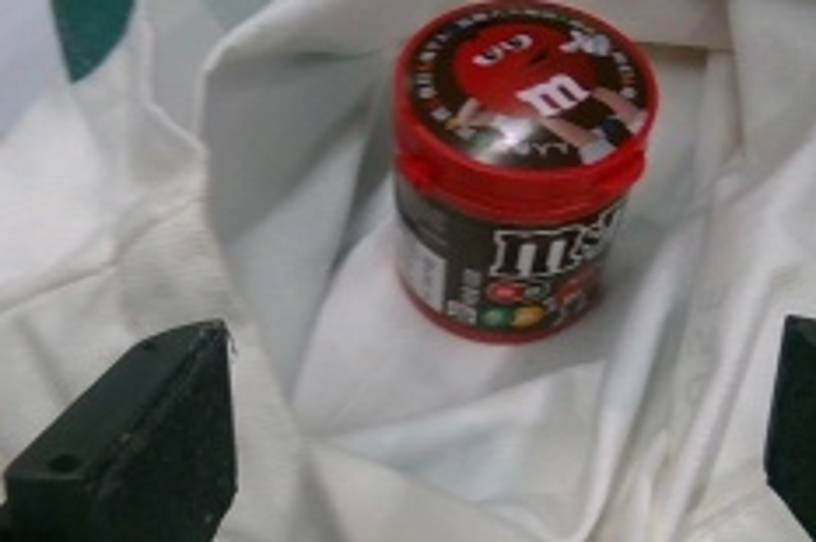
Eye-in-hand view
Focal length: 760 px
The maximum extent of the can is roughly 9 centimetres.
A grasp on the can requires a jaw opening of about 6 centimetres.
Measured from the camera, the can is 18 centimetres away.
